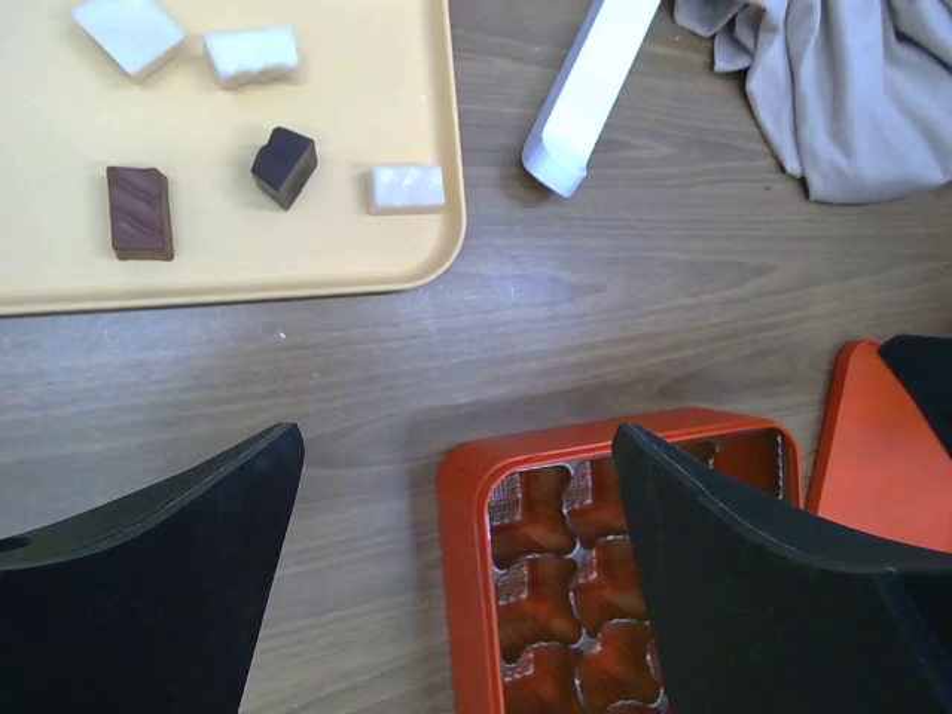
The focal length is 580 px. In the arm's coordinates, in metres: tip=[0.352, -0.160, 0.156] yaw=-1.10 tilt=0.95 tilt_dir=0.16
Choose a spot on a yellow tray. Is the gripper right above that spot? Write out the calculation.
Yellow tray: at (372, 95)
Where the gripper would land: (352, 406)
Gap right in the image ≈ 0.007 m
Gap up in the image ≈ 0.147 m
Image right, in the arm's axes = (cos(yaw), sin(yaw)) = (cos(-1.10), sin(-1.10)) = (0.454, -0.891)
Image up, in the arm's axes = (-sin(yaw), cos(yaw)) = (0.891, 0.454)
Move = gap right * image right + gap up * image up = 0.007 * (0.454, -0.891) + 0.147 * (0.891, 0.454) = (0.134, 0.061) m
Goal = tip + move = (0.352, -0.160) + (0.134, 0.061) = (0.486, -0.099) m
Distance to move = sqrt(0.134^2 + 0.061^2) = 0.147 m
Lined up (within 0.02 m)? 0.147 >= 0.02, so no
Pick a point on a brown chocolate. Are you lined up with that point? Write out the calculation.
Brown chocolate: at (140, 216)
Where the gripper would land: (352, 406)
Gap right in the image ≈ -0.086 m
Gap up in the image ≈ 0.078 m
Image right, in the arm's axes = (cos(yaw), sin(yaw)) = (cos(-1.10), sin(-1.10)) = (0.454, -0.891)
Image up, in the arm's axes = (-sin(yaw), cos(yaw)) = (0.891, 0.454)
Move = gap right * image right + gap up * image up = -0.086 * (0.454, -0.891) + 0.078 * (0.891, 0.454) = (0.030, 0.112) m
Goal = tip + move = (0.352, -0.160) + (0.030, 0.112) = (0.382, -0.048) m
Distance to move = sqrt(0.030^2 + 0.112^2) = 0.116 m
Lined up (within 0.02 m)? 0.116 >= 0.02, so no
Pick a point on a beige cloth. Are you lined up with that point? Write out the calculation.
Beige cloth: at (848, 75)
Where the gripper would land: (352, 406)
Gap right in the image ≈ 0.287 m
Gap up in the image ≈ 0.195 m
Image right, in the arm's axes = (cos(yaw), sin(yaw)) = (cos(-1.10), sin(-1.10)) = (0.454, -0.891)
Image up, in the arm's axes = (-sin(yaw), cos(yaw)) = (0.891, 0.454)
Move = gap right * image right + gap up * image up = 0.287 * (0.454, -0.891) + 0.195 * (0.891, 0.454) = (0.304, -0.167) m
Goal = tip + move = (0.352, -0.160) + (0.304, -0.167) = (0.656, -0.327) m
Distance to move = sqrt(0.304^2 + (-0.167)^2) = 0.347 m
Lined up (within 0.02 m)? 0.347 >= 0.02, so no
